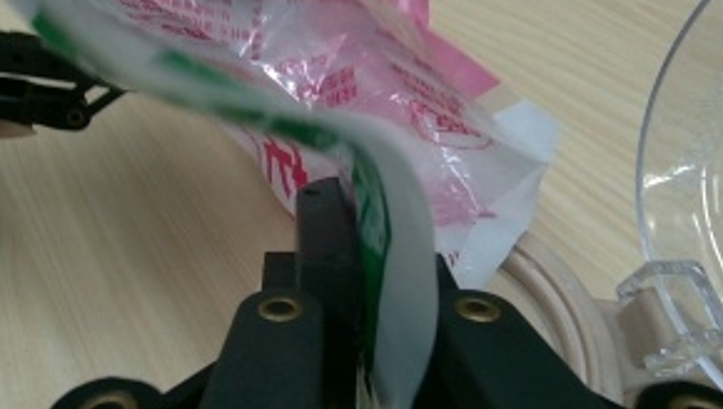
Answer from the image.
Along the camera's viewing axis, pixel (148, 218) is 25.0 cm out.
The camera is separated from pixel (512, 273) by 12.3 cm.
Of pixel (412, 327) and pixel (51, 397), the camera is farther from pixel (51, 397).
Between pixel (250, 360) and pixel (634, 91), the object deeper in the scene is pixel (634, 91).
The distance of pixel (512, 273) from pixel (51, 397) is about 18.3 cm.
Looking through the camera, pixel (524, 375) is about 6.3 cm away.
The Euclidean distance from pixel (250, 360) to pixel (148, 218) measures 20.8 cm.
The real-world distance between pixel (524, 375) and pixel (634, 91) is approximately 27.0 cm.
